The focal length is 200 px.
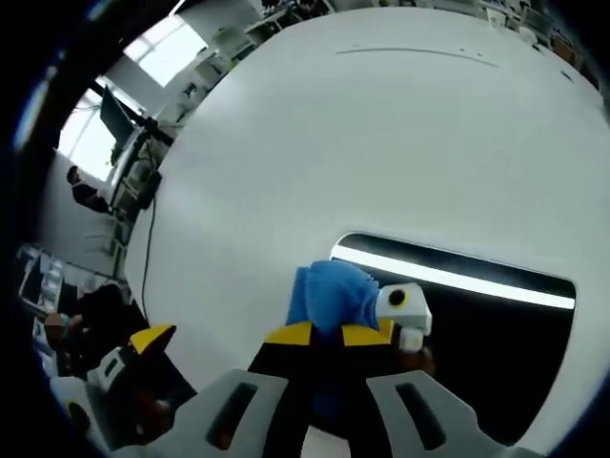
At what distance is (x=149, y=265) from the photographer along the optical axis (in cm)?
27.4

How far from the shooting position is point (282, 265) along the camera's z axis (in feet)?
0.55

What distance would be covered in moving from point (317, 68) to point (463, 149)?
281 millimetres

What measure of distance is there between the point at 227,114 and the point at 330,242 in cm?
35.7

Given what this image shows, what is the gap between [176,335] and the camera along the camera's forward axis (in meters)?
0.20

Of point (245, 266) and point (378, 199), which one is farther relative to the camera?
point (245, 266)

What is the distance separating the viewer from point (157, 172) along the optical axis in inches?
14.14

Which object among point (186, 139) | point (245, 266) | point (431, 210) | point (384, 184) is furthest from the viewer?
point (186, 139)

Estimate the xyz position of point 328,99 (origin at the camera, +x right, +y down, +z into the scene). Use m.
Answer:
(0.013, -0.172, 0.219)

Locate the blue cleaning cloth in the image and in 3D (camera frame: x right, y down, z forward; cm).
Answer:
(330,291), at (0.7, 3.2, 10.7)

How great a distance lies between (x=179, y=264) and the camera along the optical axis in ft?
0.75

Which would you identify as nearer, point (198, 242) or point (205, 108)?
point (198, 242)

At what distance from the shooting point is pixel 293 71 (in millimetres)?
293

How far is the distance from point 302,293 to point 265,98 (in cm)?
32.6

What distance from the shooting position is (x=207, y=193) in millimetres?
248

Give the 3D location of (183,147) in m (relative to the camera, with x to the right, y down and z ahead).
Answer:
(-0.323, -0.205, 0.371)

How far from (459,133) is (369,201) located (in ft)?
0.40

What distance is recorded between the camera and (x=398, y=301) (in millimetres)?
117
